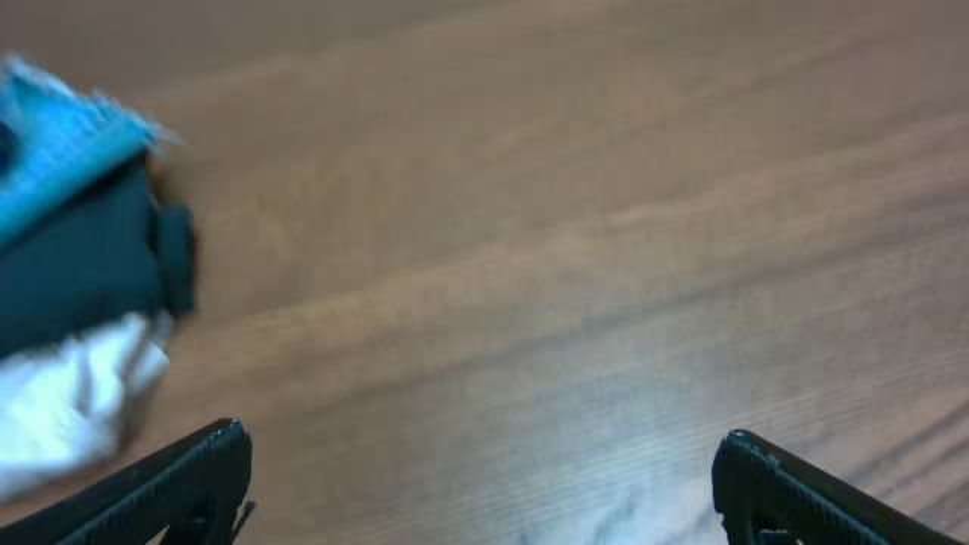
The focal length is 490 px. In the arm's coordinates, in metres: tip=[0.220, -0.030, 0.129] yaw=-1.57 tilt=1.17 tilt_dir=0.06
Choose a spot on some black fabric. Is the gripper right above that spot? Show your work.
Black fabric: pixel (96, 267)
Going straight down, the gripper lands: below the picture
Gap right in the picture ~ -0.226 m
Gap up in the picture ~ 0.138 m
Picture right, in the arm's axes = (cos(yaw), sin(yaw)) = (cos(-1.57), sin(-1.57)) = (0.001, -1.000)
Picture up, in the arm's axes = (-sin(yaw), cos(yaw)) = (1.000, 0.001)
Move = gap right * picture right + gap up * picture up = -0.226 * (0.001, -1.000) + 0.138 * (1.000, 0.001) = (0.138, 0.226) m
Goal = tip + move = (0.220, -0.030) + (0.138, 0.226) = (0.358, 0.196) m
Length of the move = sqrt(0.138**2 + 0.226**2) = 0.265 m
Lined up (within 0.02 m)? 0.265 >= 0.02, so no
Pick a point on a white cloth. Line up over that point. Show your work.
White cloth: pixel (76, 385)
Going straight down, the gripper lands: below the picture
Gap right in the picture ~ -0.224 m
Gap up in the picture ~ 0.080 m
Picture right, in the arm's axes = (cos(yaw), sin(yaw)) = (cos(-1.57), sin(-1.57)) = (0.001, -1.000)
Picture up, in the arm's axes = (-sin(yaw), cos(yaw)) = (1.000, 0.001)
Move = gap right * picture right + gap up * picture up = -0.224 * (0.001, -1.000) + 0.080 * (1.000, 0.001) = (0.080, 0.224) m
Goal = tip + move = (0.220, -0.030) + (0.080, 0.224) = (0.300, 0.194) m
Length of the move = sqrt(0.080**2 + 0.224**2) = 0.238 m
Already lined up (within 0.02 m)? 0.238 >= 0.02, so no
